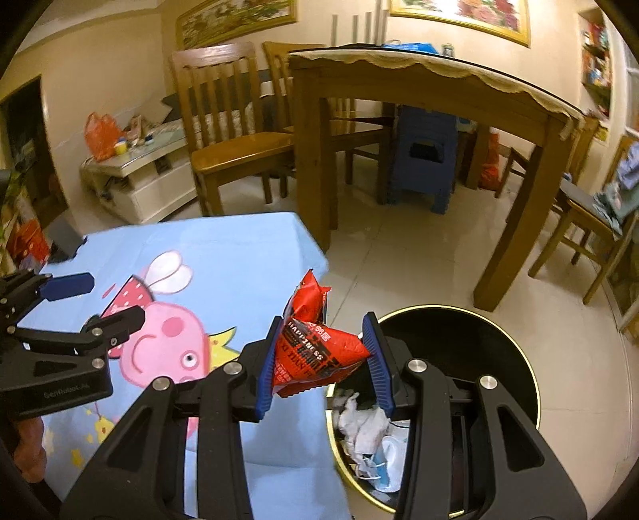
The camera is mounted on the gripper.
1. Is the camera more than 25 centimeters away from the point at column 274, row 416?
No
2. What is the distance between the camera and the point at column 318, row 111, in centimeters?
Approximately 63.3 centimeters
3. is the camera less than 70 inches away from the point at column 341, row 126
Yes
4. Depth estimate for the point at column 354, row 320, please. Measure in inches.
Approximately 31.8 inches
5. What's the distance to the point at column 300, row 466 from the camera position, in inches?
Approximately 4.9 inches
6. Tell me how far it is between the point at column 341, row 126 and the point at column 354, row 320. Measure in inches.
Approximately 35.6 inches
